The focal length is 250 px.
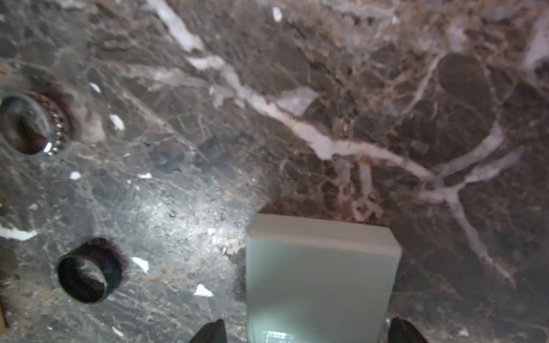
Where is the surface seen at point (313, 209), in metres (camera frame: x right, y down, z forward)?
(0.015, 0.013, 0.091)

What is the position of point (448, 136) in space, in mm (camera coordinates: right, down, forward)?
(57, -11, 78)

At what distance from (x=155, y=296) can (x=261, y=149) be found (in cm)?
7.8

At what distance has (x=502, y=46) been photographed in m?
0.070

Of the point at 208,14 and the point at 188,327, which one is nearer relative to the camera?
the point at 208,14

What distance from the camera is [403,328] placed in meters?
0.077

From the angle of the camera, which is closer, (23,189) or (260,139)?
(260,139)

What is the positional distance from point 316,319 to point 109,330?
0.103 m

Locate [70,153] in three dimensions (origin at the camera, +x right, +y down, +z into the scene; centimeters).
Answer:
(-7.6, -0.6, 10.5)

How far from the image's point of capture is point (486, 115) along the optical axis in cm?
7.4

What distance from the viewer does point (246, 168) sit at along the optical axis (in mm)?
93

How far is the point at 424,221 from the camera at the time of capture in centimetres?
8.4

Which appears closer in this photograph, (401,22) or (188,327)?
(401,22)

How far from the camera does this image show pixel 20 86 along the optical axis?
0.337ft

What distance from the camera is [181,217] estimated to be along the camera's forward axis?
10.2cm

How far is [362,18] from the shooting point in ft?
0.251

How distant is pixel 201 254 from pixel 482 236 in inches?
4.20

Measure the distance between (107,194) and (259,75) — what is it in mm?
74

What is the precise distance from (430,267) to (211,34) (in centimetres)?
10.8

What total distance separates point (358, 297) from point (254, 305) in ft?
0.111

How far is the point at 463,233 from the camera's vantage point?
0.082 meters
